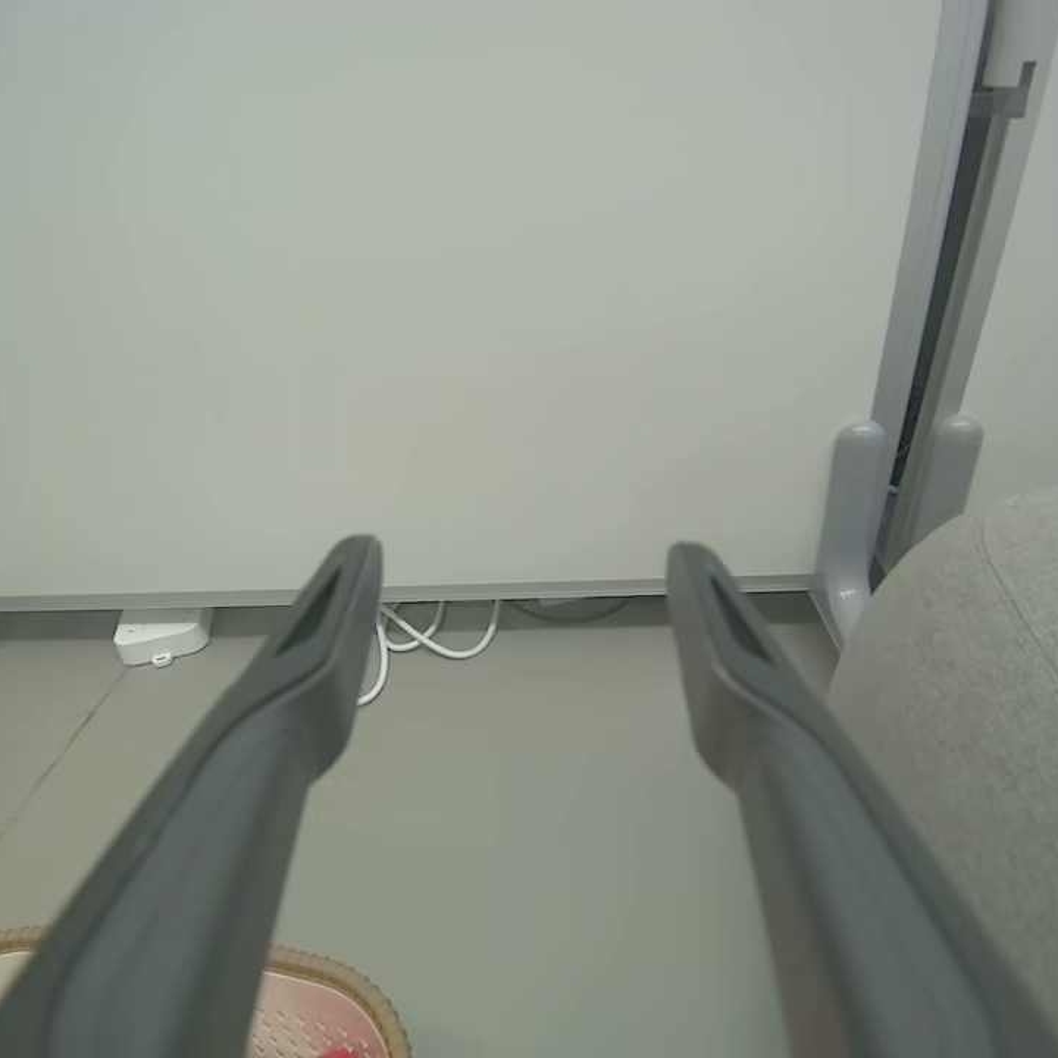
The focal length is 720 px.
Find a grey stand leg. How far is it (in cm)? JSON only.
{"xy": [858, 475], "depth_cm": 62.1}
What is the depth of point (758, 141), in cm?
48.8
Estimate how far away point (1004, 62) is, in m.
0.45
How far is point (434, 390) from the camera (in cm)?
60.8
